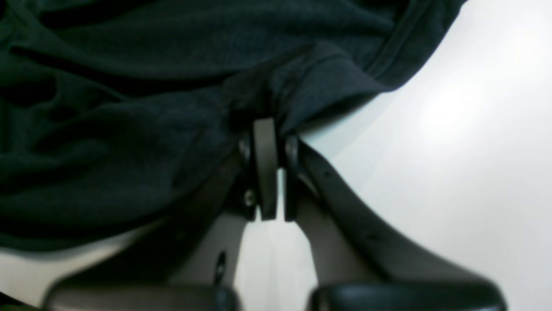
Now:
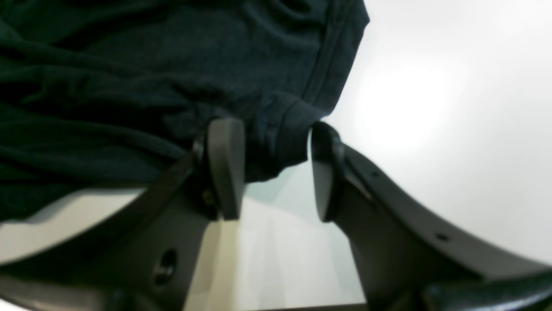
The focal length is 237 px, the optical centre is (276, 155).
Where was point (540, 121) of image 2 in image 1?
out of view
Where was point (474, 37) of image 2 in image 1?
out of view
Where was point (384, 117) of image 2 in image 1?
[487, 117]
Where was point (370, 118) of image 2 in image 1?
[468, 117]
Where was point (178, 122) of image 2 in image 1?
[237, 108]
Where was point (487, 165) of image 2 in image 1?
out of view
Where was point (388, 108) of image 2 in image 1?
[492, 106]
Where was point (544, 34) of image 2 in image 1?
out of view
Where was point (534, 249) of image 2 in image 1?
out of view
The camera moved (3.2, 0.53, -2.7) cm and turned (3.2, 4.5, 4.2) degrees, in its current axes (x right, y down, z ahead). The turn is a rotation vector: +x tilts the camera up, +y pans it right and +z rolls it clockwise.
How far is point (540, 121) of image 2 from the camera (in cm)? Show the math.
Same point in image 1: out of view, so can't triangulate
Depth by eye ≈ 18.3 cm
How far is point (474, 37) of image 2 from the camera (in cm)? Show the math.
Same point in image 1: out of view, so can't triangulate
Depth by eye ≈ 19.5 cm
